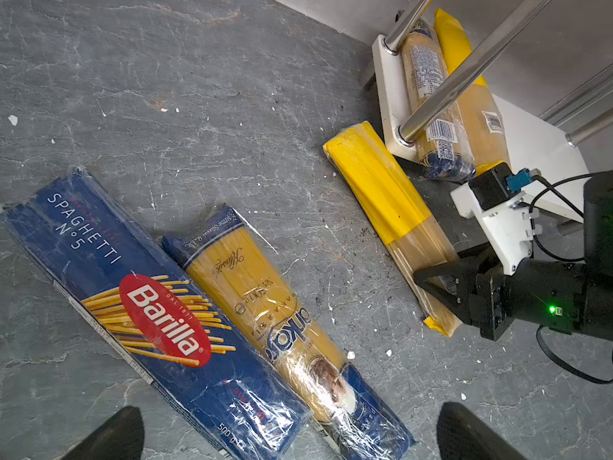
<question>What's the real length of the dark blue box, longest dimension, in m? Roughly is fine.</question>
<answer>0.26</answer>
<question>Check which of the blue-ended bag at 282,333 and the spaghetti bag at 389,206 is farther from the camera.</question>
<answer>spaghetti bag</answer>
